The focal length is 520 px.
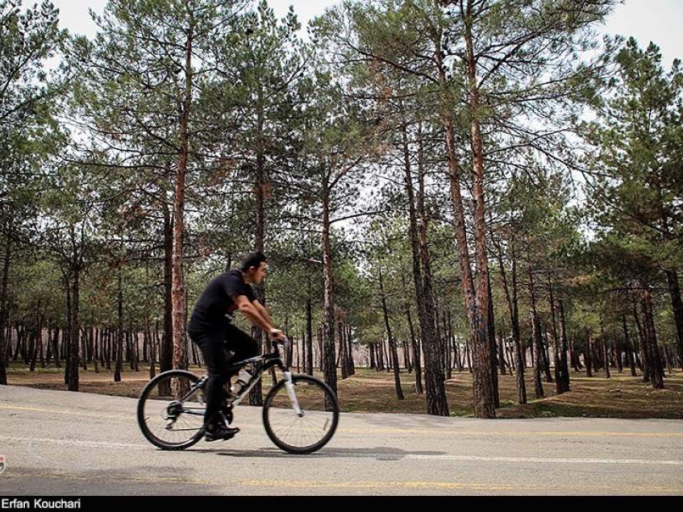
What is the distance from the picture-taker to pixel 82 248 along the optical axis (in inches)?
940

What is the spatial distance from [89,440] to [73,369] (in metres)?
21.9

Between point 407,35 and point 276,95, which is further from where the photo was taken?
point 276,95

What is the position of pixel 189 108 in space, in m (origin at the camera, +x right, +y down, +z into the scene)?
(-4.48, -4.36, 15.22)

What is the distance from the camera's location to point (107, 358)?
182ft

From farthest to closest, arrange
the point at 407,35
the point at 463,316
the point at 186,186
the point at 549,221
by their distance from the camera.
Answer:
1. the point at 463,316
2. the point at 549,221
3. the point at 186,186
4. the point at 407,35

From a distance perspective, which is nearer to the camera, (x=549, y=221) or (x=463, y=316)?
(x=549, y=221)

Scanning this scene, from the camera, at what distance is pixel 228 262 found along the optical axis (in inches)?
831

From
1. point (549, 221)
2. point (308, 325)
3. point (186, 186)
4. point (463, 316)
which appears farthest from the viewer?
point (463, 316)

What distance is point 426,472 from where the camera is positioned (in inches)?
207

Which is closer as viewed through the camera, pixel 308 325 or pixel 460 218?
pixel 460 218

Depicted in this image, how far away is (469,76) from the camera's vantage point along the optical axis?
13.9 metres

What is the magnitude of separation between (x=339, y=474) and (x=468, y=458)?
187 centimetres

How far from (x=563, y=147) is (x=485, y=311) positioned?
16.3 ft

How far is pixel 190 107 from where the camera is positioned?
50.0 ft

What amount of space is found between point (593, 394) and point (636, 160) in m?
16.5

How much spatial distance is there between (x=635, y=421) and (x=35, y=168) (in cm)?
1949

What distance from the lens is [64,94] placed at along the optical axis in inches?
592

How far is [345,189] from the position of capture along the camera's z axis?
21.0m

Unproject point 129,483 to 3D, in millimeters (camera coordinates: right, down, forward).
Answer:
(-1934, 2073, 4686)

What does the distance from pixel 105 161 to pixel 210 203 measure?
12.7 feet

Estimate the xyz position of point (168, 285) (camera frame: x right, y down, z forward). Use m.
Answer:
(-7.45, 1.29, 22.22)

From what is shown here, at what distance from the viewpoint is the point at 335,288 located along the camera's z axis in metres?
29.5
